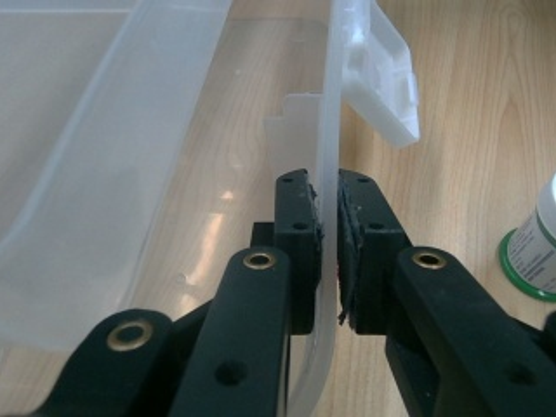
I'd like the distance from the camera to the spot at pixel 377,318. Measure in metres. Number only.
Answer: 0.084
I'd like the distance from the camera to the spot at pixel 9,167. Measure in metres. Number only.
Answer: 0.241
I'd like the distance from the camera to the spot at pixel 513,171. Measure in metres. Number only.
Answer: 0.207
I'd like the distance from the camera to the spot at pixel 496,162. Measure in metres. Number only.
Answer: 0.212
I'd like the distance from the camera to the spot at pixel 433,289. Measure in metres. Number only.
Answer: 0.067
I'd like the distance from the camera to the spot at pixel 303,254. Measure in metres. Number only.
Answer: 0.084
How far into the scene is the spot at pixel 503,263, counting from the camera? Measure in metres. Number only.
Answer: 0.177
